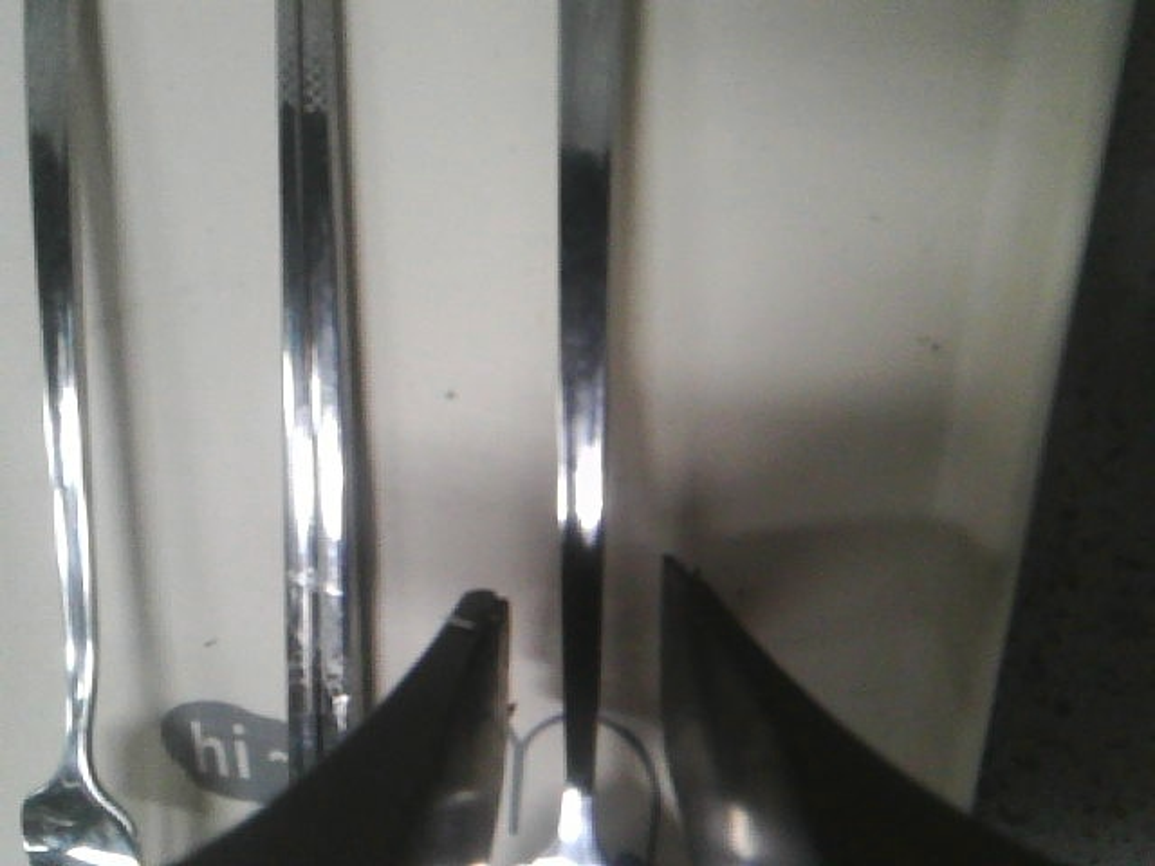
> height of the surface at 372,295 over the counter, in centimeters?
0
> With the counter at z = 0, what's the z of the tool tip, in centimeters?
2
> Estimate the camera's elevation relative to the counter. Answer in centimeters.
12
